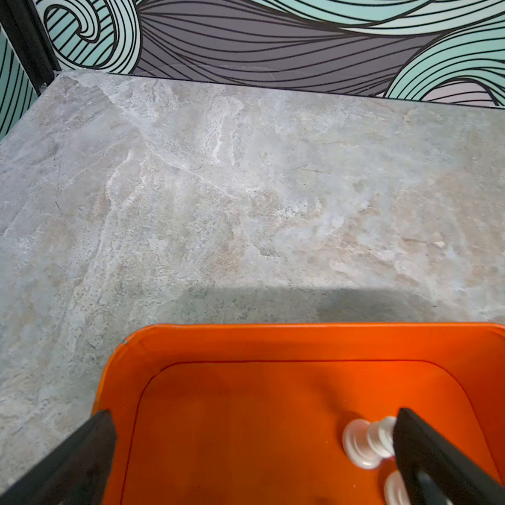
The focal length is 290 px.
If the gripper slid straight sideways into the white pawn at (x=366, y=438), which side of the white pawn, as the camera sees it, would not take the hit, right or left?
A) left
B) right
B
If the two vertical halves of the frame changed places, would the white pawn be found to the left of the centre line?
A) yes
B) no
A
